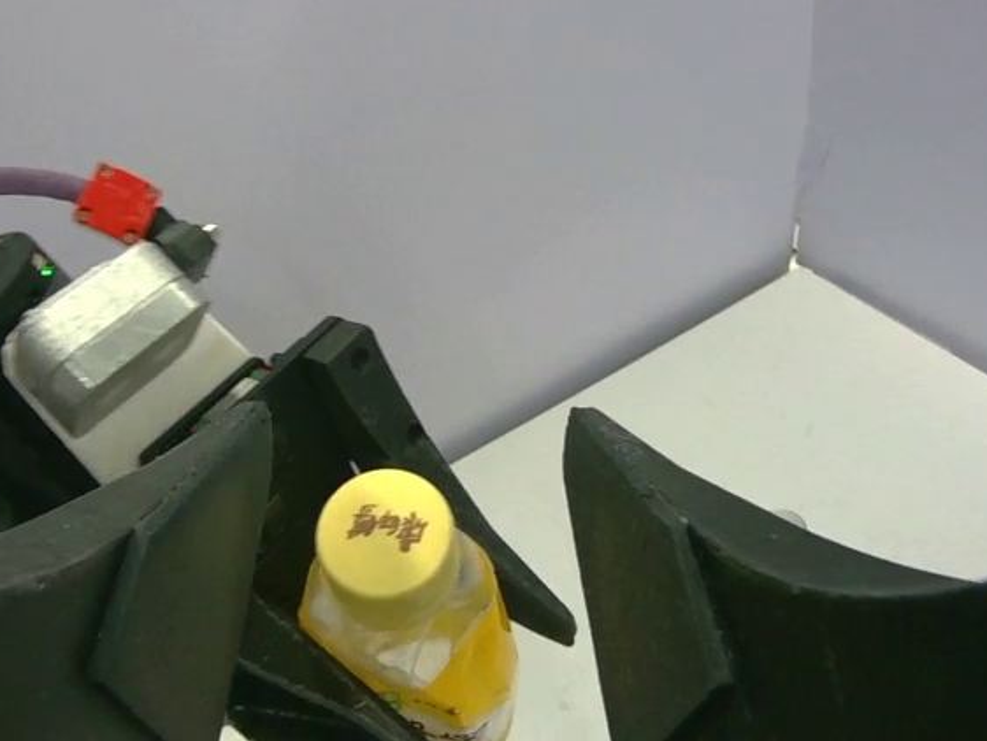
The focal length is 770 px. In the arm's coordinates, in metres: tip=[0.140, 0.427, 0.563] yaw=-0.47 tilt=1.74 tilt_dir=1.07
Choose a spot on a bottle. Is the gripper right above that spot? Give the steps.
Bottle: pixel (401, 615)
Going straight down, the gripper lands at: (469, 571)
Offset right in the picture ≈ -0.011 m
Offset up in the picture ≈ -0.022 m
Picture right, in the arm's axes = (cos(yaw), sin(yaw)) = (cos(-0.47), sin(-0.47)) = (0.892, -0.453)
Picture up, in the arm's axes = (-sin(yaw), cos(yaw)) = (0.453, 0.892)
Move = offset right × picture right + offset up × picture up = -0.011 × (0.892, -0.453) + (-0.022) × (0.453, 0.892) = (-0.020, -0.015) m
New position = tip + move = (0.140, 0.427) + (-0.020, -0.015) = (0.120, 0.412) m
Length of the move = √((-0.020)² + (-0.015)²) = 0.025 m
Lined up (within 0.02 m)? 0.025 ≥ 0.02, so no
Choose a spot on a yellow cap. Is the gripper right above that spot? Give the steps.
Yellow cap: pixel (387, 524)
Going straight down, the gripper lands at: (469, 571)
Offset right in the picture ≈ -0.012 m
Offset up in the picture ≈ -0.008 m, after correcting for the viewing angle (in raw pixels, the point is above the landing spot)
Picture right, in the arm's axes = (cos(yaw), sin(yaw)) = (cos(-0.47), sin(-0.47)) = (0.892, -0.453)
Picture up, in the arm's axes = (-sin(yaw), cos(yaw)) = (0.453, 0.892)
Move = offset right × picture right + offset up × picture up = -0.012 × (0.892, -0.453) + (-0.008) × (0.453, 0.892) = (-0.014, -0.002) m
New position = tip + move = (0.140, 0.427) + (-0.014, -0.002) = (0.126, 0.425) m
Length of the move = √((-0.014)² + (-0.002)²) = 0.014 m
Lined up (within 0.02 m)? 0.014 < 0.02, so yes
